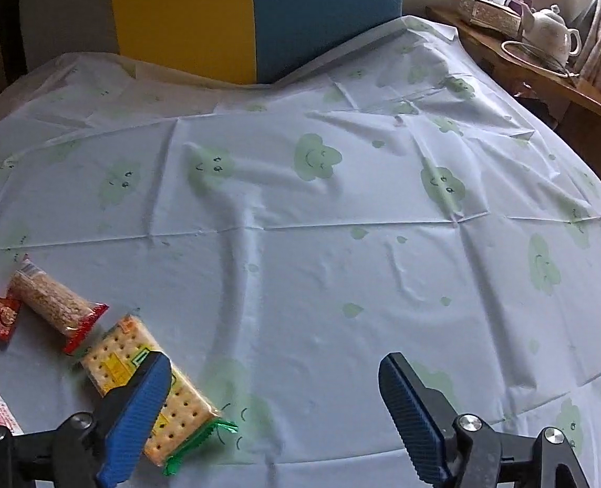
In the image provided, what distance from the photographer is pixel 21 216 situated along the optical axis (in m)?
0.249

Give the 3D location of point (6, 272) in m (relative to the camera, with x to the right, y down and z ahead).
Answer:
(-0.276, 0.021, 0.209)

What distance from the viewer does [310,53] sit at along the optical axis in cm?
72.6

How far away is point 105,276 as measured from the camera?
218mm

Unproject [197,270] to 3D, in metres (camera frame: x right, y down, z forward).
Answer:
(-0.075, 0.019, 0.226)

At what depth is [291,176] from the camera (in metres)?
0.285

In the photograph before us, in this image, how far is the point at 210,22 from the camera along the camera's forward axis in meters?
0.647

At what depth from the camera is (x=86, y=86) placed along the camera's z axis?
0.553 meters

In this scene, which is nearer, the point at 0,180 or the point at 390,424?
the point at 390,424

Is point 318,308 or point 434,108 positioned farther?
point 434,108

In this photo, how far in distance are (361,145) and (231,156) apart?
0.429 ft

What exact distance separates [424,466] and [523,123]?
526mm

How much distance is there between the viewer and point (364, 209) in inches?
10.45

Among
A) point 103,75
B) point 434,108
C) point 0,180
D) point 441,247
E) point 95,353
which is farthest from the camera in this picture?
point 103,75

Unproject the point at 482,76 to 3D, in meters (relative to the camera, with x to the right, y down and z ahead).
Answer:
(0.381, -0.350, 0.527)

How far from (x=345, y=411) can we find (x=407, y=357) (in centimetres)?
5.4

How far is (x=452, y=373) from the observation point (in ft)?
0.610

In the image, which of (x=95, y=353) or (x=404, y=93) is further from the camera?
(x=404, y=93)

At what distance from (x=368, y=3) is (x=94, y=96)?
684 mm

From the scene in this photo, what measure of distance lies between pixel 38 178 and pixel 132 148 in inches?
5.16

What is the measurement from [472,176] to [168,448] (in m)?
0.348

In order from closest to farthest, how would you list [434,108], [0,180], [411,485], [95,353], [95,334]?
[411,485] → [95,353] → [95,334] → [0,180] → [434,108]

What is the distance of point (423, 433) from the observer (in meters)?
0.072
